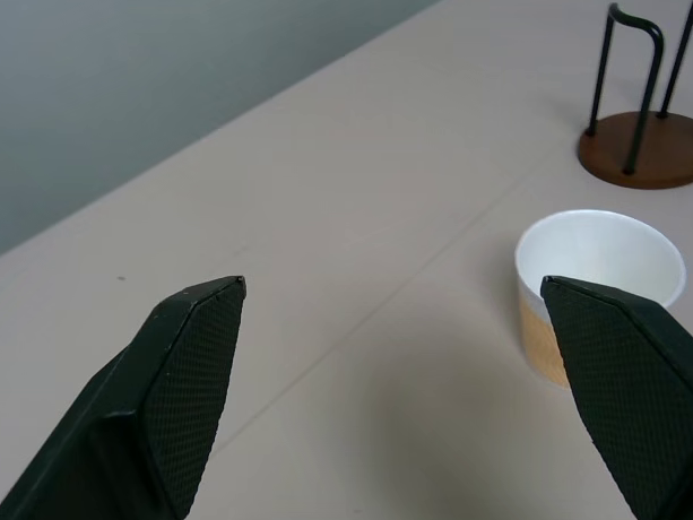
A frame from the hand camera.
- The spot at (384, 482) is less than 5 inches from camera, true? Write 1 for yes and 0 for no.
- 0
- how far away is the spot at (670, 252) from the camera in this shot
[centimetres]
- 21.2 centimetres
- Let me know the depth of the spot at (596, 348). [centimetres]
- 8.3 centimetres
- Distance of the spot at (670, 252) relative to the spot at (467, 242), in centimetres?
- 15.7 centimetres
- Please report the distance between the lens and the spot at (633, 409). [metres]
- 0.072 metres
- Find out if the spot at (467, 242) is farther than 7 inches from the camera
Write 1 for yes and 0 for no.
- 1
